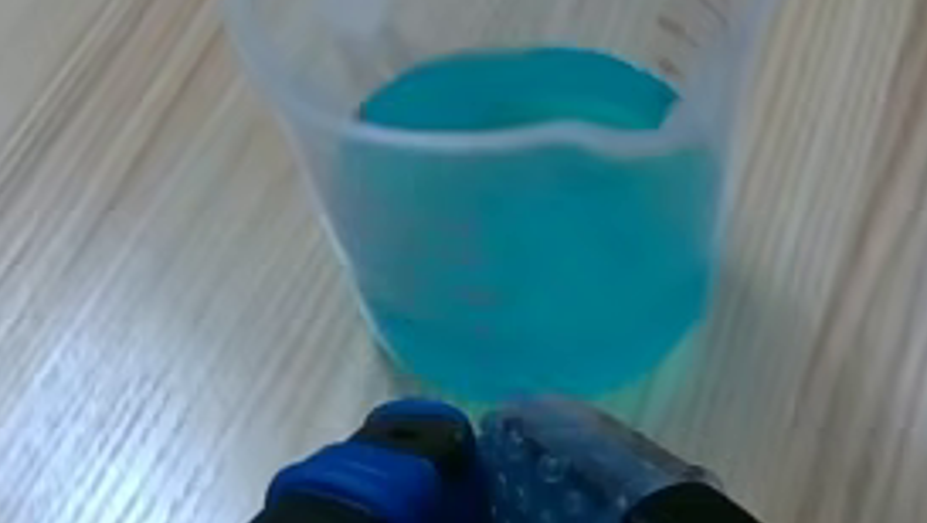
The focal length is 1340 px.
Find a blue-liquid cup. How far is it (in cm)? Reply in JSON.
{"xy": [500, 15], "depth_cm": 27.5}
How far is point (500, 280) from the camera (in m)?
0.234
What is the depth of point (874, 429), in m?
0.265
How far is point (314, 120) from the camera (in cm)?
21.3
